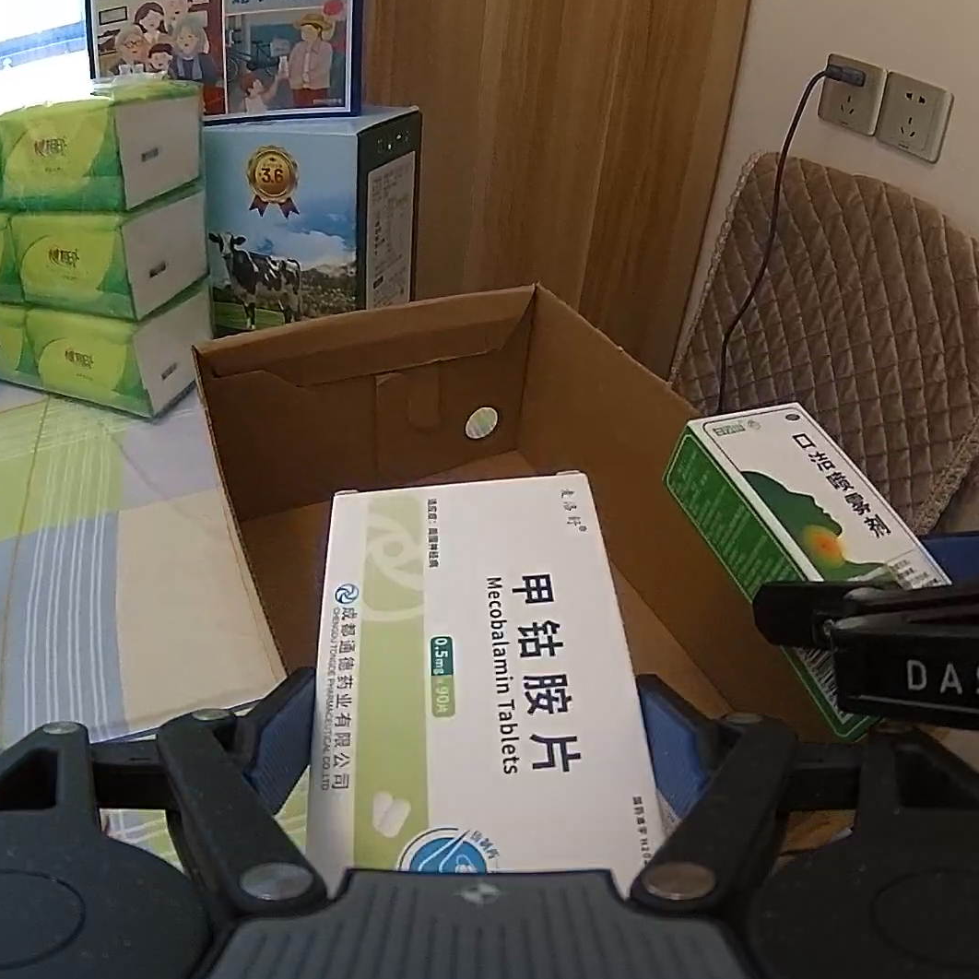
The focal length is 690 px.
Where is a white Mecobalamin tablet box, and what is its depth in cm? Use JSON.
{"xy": [479, 736], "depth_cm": 13.3}
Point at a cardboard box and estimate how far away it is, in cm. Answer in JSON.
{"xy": [310, 207], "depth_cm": 47.2}
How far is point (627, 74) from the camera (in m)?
0.660
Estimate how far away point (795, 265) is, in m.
0.690
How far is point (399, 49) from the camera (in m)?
0.544
